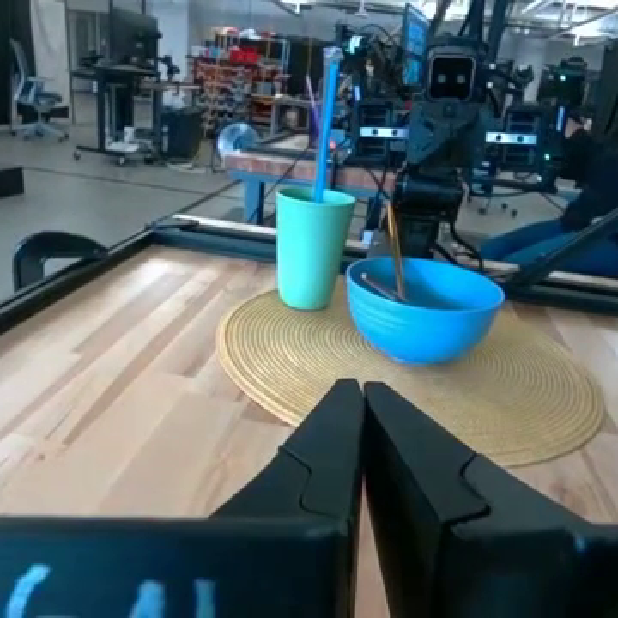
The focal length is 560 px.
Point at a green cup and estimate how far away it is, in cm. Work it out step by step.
Location: (313, 222)
Opposite edges: (277, 248), (344, 248)
Size in pixels = 344 − 277 = 67 px
Actual size ≈ 7.2 cm
Distance = focal length × actual size ÷ size in pixels = 560 × 7.2 ÷ 67 = 60.2 cm
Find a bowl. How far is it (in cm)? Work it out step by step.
Location: (424, 332)
Opposite edges: (351, 311), (496, 311)
Size in pixels = 496 − 351 = 145 px
Actual size ≈ 12.8 cm
Distance = focal length × actual size ÷ size in pixels = 560 × 12.8 ÷ 145 = 49.4 cm
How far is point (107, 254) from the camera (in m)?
0.67
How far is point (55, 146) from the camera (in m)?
5.39
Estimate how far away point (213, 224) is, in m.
0.84
